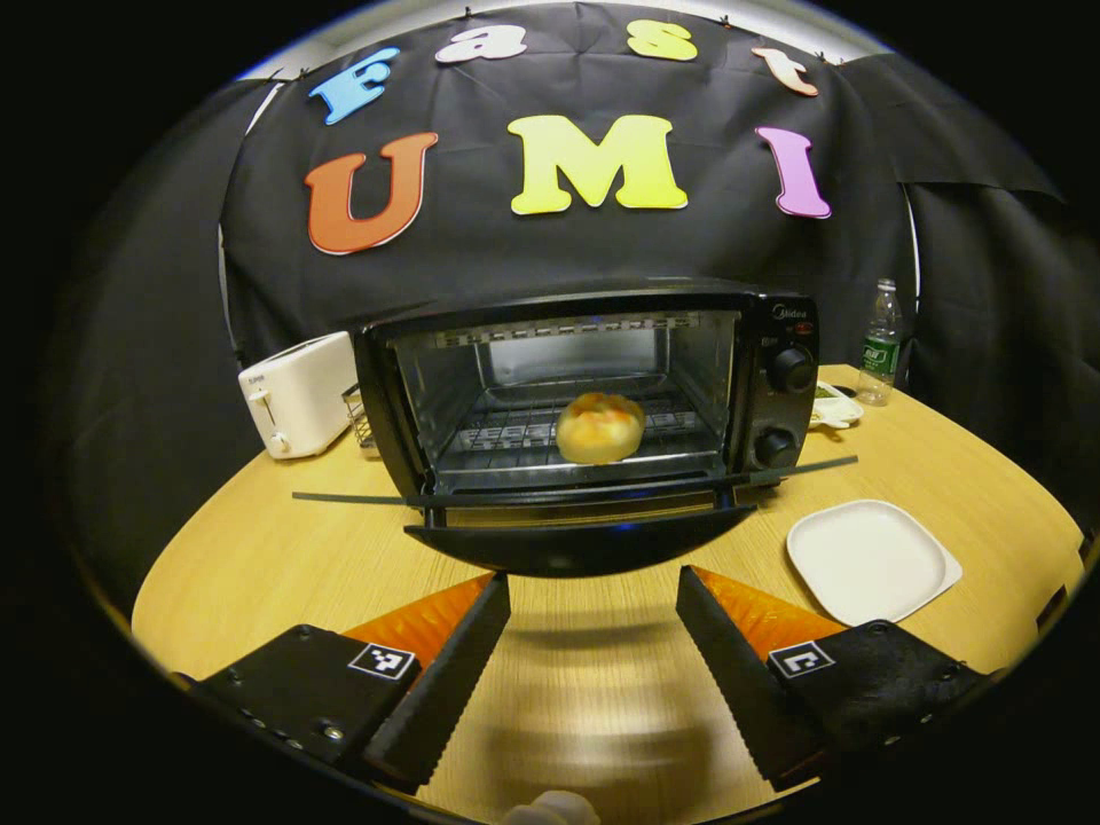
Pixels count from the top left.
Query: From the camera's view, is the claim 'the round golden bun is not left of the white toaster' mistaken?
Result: no
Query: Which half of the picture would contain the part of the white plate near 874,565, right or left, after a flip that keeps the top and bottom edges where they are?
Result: left
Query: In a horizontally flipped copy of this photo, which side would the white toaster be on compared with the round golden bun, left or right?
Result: right
